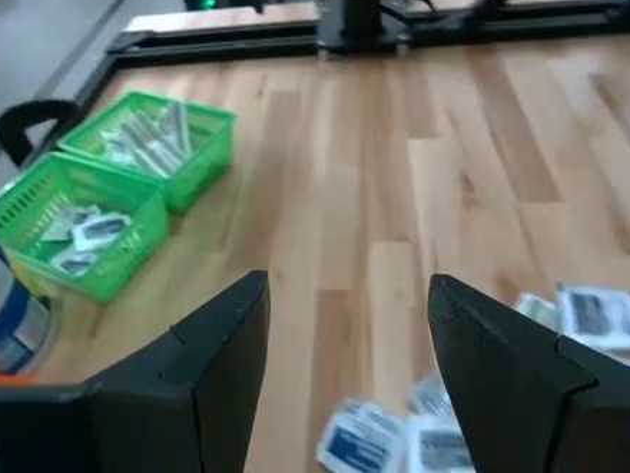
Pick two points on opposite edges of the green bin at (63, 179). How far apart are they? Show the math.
True size ~ 15.3 cm
Edges: (8, 186), (152, 253)
Size in the image = sqrt((152 - 8)**2 + (253 - 186)**2) = 159 px
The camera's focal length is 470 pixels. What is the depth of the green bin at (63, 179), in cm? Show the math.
Distance from the camera = focal length * true size / size in the image = 470 * 15.3 / 159 = 45.2 cm
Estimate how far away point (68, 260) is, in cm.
41.5
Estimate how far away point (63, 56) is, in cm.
281.4
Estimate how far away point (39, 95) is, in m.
2.506
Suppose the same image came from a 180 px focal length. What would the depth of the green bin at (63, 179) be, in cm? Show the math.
Distance from the camera = focal length * true size / size in the image = 180 * 15.3 / 159 = 17.3 cm
